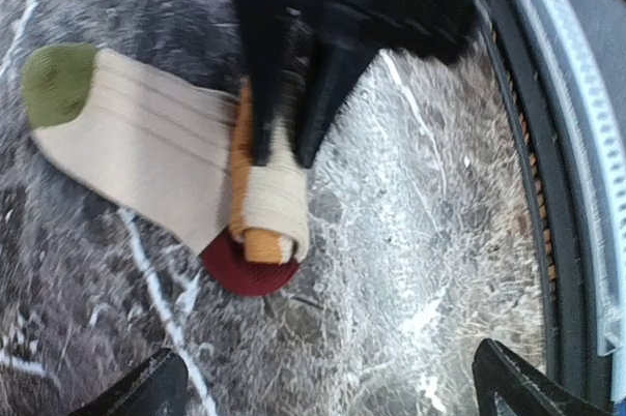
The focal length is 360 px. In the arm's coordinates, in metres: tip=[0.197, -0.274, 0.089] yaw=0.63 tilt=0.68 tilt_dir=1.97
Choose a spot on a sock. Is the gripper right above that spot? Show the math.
Sock: pixel (141, 136)
Where the gripper would land: (303, 328)
Offset right in the picture: about -0.088 m
Offset up in the picture: about 0.097 m
Picture right, in the arm's axes = (cos(yaw), sin(yaw)) = (cos(0.63), sin(0.63)) = (0.808, 0.589)
Picture up, in the arm's axes = (-sin(yaw), cos(yaw)) = (-0.589, 0.808)
Move = offset right * picture right + offset up * picture up = -0.088 * (0.808, 0.589) + 0.097 * (-0.589, 0.808) = (-0.128, 0.027) m
Goal = tip + move = (0.197, -0.274) + (-0.128, 0.027) = (0.069, -0.247) m
Distance to move = sqrt((-0.128)^2 + 0.027^2) = 0.131 m
Lined up (within 0.02 m)? 0.131 >= 0.02, so no
